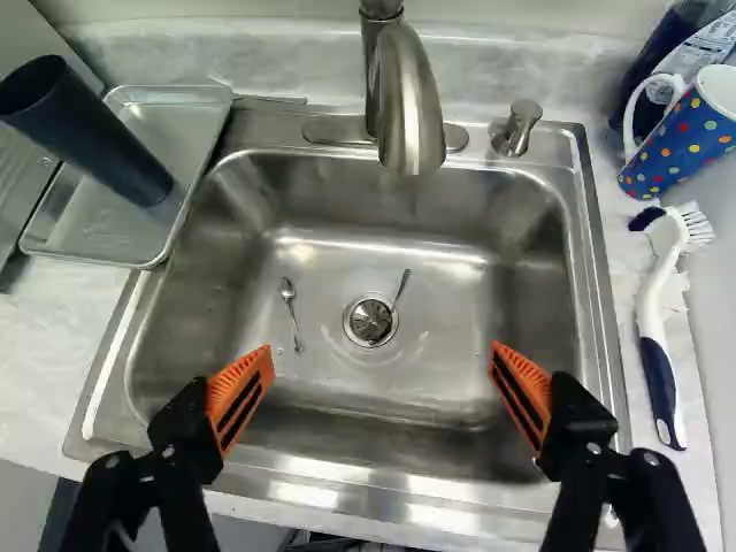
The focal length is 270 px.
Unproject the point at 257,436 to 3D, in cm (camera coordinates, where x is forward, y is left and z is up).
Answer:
(32.8, 14.6, -18.0)

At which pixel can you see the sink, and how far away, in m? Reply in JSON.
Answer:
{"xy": [449, 282], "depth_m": 0.551}

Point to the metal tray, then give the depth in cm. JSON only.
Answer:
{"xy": [99, 230], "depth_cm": 39.4}

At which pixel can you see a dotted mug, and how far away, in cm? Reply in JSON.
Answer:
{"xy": [679, 140], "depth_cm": 29.3}

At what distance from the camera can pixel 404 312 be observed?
1.780 feet

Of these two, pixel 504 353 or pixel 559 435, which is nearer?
pixel 559 435

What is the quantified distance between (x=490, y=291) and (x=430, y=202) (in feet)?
0.67

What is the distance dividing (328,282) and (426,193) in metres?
0.26

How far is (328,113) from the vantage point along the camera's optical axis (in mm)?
447

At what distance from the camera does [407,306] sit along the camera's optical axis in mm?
545

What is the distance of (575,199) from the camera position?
0.39m

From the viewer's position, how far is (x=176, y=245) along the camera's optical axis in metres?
0.38

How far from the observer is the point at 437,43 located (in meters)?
0.37

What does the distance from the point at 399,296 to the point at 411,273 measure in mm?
53

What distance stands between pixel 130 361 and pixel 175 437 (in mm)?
343

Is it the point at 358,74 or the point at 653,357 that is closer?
the point at 653,357

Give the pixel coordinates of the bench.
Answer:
(703, 404)

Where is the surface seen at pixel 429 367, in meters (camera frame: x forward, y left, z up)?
(0.503, -0.093, -0.148)

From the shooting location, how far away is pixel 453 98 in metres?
0.44

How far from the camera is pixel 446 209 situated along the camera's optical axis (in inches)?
19.23

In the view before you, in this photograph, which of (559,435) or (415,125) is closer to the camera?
(559,435)
